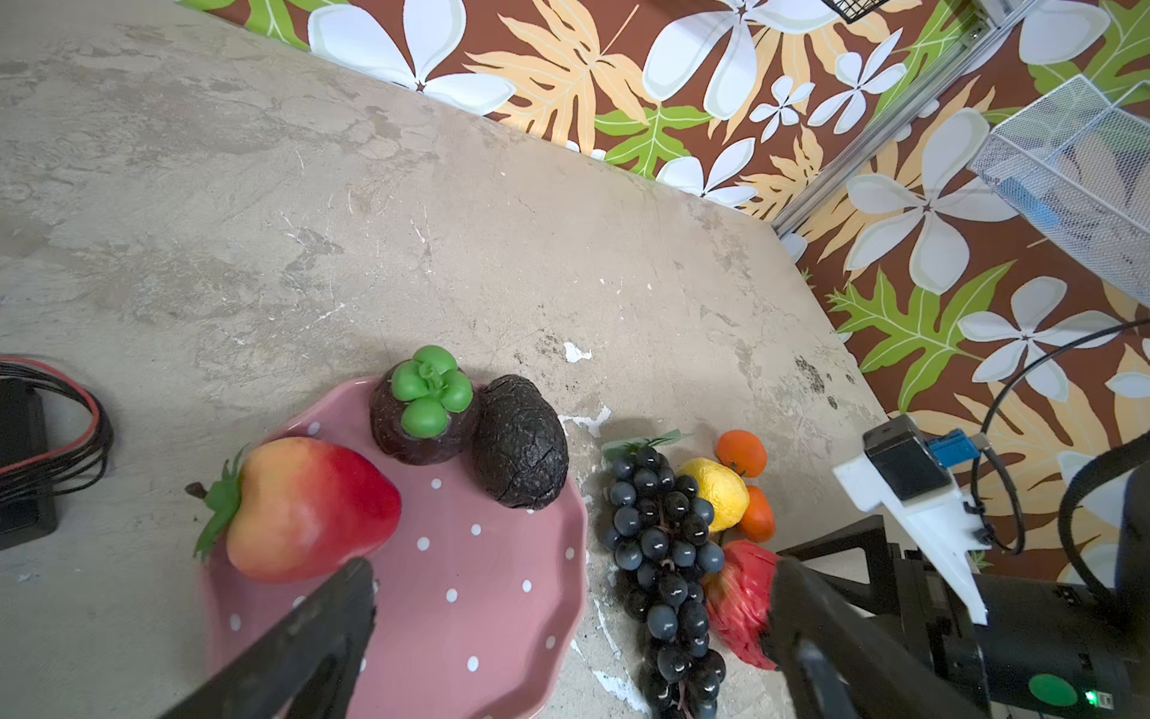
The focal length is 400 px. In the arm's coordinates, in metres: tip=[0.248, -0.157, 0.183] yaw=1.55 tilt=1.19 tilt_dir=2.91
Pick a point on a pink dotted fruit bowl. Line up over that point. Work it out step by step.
Pink dotted fruit bowl: at (481, 567)
Going straight down, the gripper lands at: (424, 645)
Error right in the image ≈ 0.025 m
Error up in the image ≈ 0.038 m
Image right, in the arm's axes = (cos(yaw), sin(yaw)) = (cos(1.55), sin(1.55)) = (0.021, 1.000)
Image up, in the arm's axes = (-sin(yaw), cos(yaw)) = (-1.000, 0.021)
Move = error right × image right + error up × image up = 0.025 × (0.021, 1.000) + 0.038 × (-1.000, 0.021) = (-0.037, 0.026) m
New position = tip + move = (0.248, -0.157) + (-0.037, 0.026) = (0.211, -0.131) m
Length of the move = √((-0.037)² + 0.026²) = 0.045 m
Lined up before the move (within 0.02 m)? 0.045 ≥ 0.02, so no
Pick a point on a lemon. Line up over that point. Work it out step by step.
Lemon: at (720, 485)
Going straight down, the gripper lands at: (424, 645)
Error right in the image ≈ 0.191 m
Error up in the image ≈ 0.099 m
Image right, in the arm's axes = (cos(yaw), sin(yaw)) = (cos(1.55), sin(1.55)) = (0.021, 1.000)
Image up, in the arm's axes = (-sin(yaw), cos(yaw)) = (-1.000, 0.021)
Move = error right × image right + error up × image up = 0.191 × (0.021, 1.000) + 0.099 × (-1.000, 0.021) = (-0.095, 0.193) m
New position = tip + move = (0.248, -0.157) + (-0.095, 0.193) = (0.153, 0.036) m
Length of the move = √((-0.095)² + 0.193²) = 0.215 m
Lined up before the move (within 0.02 m)? 0.215 ≥ 0.02, so no
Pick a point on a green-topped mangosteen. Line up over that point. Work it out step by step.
Green-topped mangosteen: at (421, 398)
Going straight down, the gripper lands at: (424, 645)
Error right in the image ≈ -0.035 m
Error up in the image ≈ 0.097 m
Image right, in the arm's axes = (cos(yaw), sin(yaw)) = (cos(1.55), sin(1.55)) = (0.021, 1.000)
Image up, in the arm's axes = (-sin(yaw), cos(yaw)) = (-1.000, 0.021)
Move = error right × image right + error up × image up = -0.035 × (0.021, 1.000) + 0.097 × (-1.000, 0.021) = (-0.098, -0.033) m
New position = tip + move = (0.248, -0.157) + (-0.098, -0.033) = (0.150, -0.190) m
Length of the move = √((-0.098)² + (-0.033)²) = 0.103 m
Lined up before the move (within 0.02 m)? 0.103 ≥ 0.02, so no
